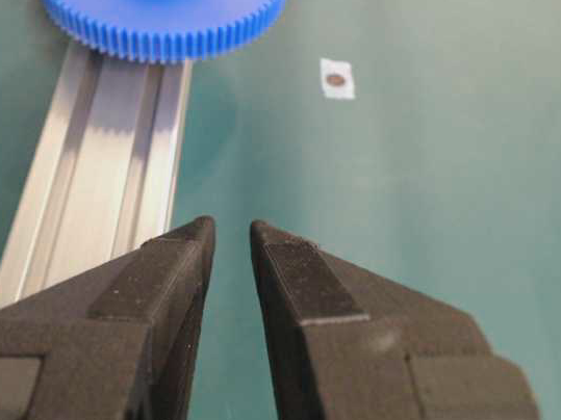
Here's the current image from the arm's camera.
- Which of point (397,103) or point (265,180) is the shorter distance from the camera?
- It's point (265,180).
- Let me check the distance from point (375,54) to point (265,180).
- Somewhere around 13.6 centimetres.
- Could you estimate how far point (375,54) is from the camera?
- Maybe 41.6 centimetres.
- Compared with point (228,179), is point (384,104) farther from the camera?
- Yes
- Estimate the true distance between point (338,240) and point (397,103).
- Around 11.4 centimetres.
